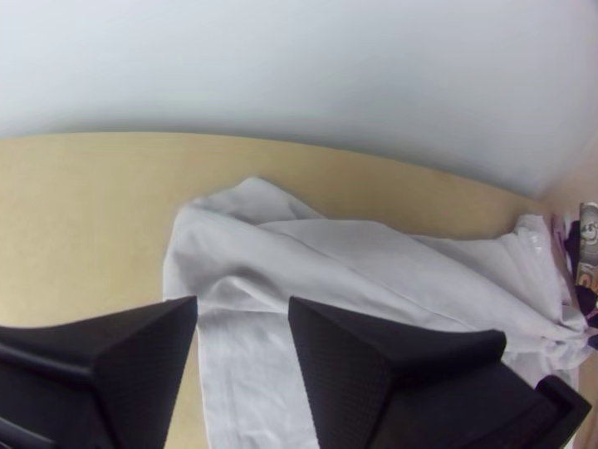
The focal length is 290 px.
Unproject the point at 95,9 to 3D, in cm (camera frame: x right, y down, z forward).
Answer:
(-21.2, -25.3, 19.4)

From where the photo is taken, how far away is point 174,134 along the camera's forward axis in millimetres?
255

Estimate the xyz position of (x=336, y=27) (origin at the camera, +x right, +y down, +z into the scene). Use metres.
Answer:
(0.059, -0.238, 0.291)

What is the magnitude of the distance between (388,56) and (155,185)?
1.100ft

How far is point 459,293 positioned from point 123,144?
1.101ft

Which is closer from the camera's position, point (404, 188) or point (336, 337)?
point (336, 337)

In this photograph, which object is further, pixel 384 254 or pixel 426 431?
pixel 384 254

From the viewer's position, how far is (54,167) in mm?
188

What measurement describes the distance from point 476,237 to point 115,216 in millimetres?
403

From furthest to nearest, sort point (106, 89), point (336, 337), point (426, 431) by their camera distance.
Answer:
point (106, 89) → point (336, 337) → point (426, 431)

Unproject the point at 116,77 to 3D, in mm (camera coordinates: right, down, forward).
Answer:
(-222, -193, 277)

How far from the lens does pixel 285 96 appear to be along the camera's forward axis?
364mm

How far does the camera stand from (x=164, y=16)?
234mm

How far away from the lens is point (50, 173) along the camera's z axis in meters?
0.18

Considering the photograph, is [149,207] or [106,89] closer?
[149,207]

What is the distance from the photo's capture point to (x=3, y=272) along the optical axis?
0.12 metres

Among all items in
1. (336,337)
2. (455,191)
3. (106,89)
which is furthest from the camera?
(455,191)

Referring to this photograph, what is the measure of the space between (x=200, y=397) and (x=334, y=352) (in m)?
0.12

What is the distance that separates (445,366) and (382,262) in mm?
172

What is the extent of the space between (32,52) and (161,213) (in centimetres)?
31.1

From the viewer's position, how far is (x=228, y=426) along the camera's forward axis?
13.6cm

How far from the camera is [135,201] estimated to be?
200 millimetres

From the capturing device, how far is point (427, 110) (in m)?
0.42
